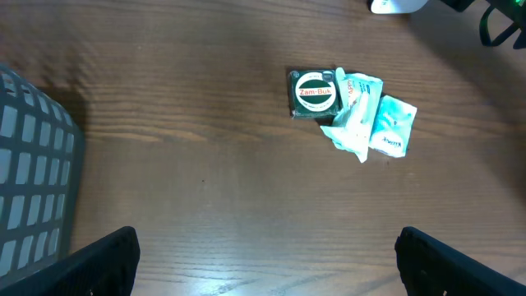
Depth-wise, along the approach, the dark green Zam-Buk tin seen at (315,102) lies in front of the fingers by 0.28 m.
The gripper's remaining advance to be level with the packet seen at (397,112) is 0.28 m.
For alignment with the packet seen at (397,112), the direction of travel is right.
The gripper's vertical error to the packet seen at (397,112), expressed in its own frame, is 0.04 m down.
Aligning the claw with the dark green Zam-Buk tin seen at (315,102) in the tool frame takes 0.07 m right and 0.03 m down.
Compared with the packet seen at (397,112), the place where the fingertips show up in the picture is lower.
